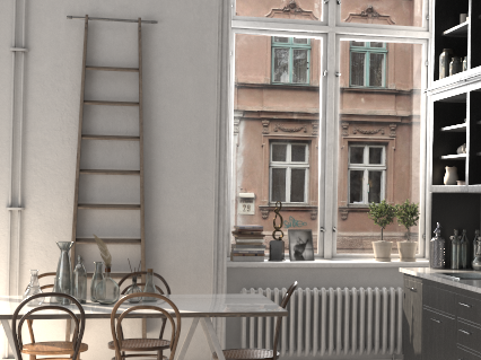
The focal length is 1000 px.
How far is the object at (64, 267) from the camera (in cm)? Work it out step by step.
Endpoints: (64, 241), (62, 292)
Physical span ≈ 33.5 cm
Apparent span = √((64 − 62)² + (292 − 241)²) = 51 px
Depth = focal length × physical span / apparent span = 1000 × 33.5 / 51 = 656.9 cm
